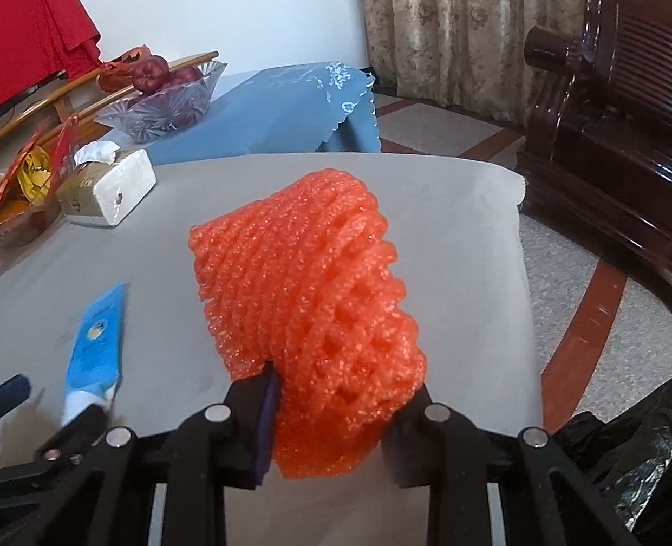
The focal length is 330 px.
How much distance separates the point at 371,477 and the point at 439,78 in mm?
2064

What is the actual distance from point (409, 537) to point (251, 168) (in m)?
0.332

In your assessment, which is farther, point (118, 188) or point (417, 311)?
point (118, 188)

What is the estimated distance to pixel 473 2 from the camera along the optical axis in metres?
1.179

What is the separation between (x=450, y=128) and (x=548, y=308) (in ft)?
3.753

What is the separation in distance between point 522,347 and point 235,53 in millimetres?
1935

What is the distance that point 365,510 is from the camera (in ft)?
0.362

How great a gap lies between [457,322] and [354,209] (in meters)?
0.103

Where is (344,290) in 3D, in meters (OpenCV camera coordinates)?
(0.002, 0.004, 0.087)

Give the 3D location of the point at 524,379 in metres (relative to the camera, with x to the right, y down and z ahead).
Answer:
(0.094, 0.053, 0.140)

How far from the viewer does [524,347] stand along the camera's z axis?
153 millimetres

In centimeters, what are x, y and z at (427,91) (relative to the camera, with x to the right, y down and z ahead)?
(57.1, -111.5, 177.9)

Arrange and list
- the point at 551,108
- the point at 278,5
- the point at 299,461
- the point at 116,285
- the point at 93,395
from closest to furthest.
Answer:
the point at 299,461, the point at 93,395, the point at 116,285, the point at 551,108, the point at 278,5

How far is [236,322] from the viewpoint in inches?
4.35

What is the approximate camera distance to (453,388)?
144mm

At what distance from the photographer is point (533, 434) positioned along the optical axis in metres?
0.065

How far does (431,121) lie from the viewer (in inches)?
62.97

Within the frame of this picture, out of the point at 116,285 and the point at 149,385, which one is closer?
the point at 149,385

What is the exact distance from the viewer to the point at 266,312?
101mm

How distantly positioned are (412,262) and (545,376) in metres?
0.628

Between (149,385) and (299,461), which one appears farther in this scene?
(149,385)

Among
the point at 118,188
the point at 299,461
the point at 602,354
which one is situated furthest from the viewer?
the point at 602,354

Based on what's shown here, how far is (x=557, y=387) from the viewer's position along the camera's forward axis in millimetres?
583
